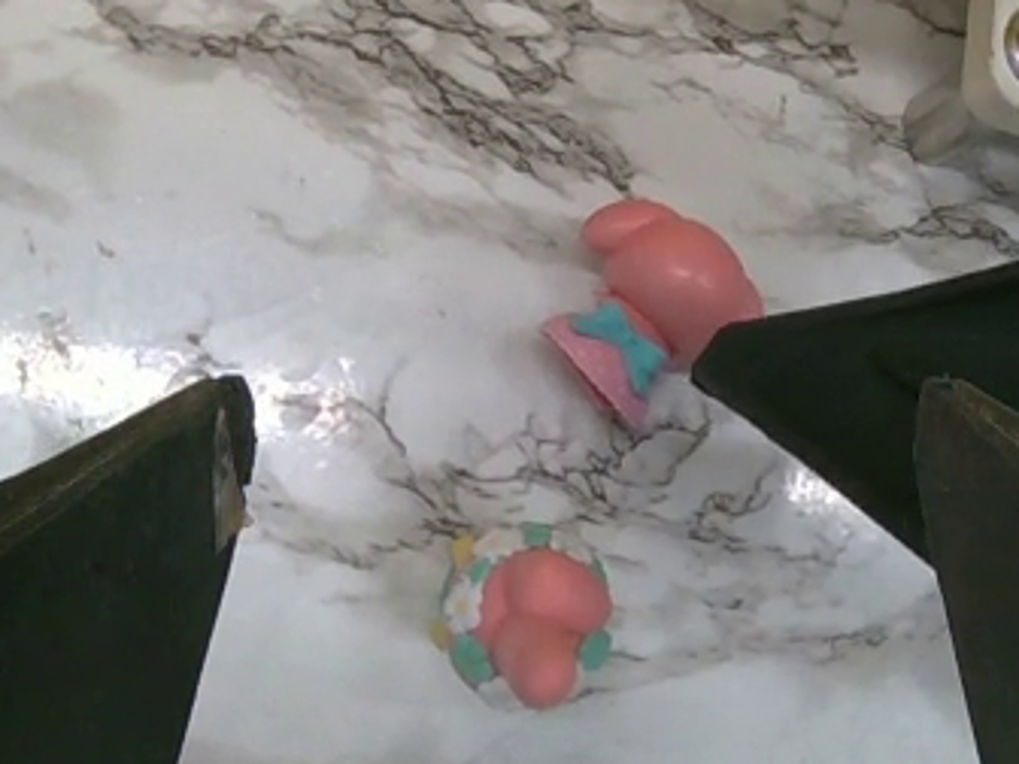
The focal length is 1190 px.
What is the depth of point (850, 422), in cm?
21.7
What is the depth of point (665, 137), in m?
0.372
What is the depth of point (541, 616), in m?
0.266
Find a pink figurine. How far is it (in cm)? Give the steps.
Position in the image: (677, 286)
Opposite edges: (575, 362), (713, 231)
Size in pixels = √((713 - 575)² + (362 - 231)²) = 190 px
Real size ≈ 5.4 cm
Distance from the camera = focal length × real size / size in pixels = 1190 × 5.4 / 190 = 33.8 cm
